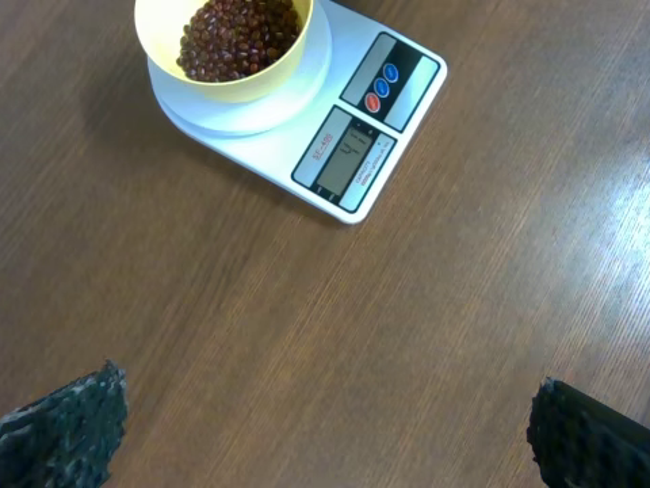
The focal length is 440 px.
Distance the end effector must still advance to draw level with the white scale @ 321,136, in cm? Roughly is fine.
26 centimeters forward.

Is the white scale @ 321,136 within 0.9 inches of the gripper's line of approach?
yes

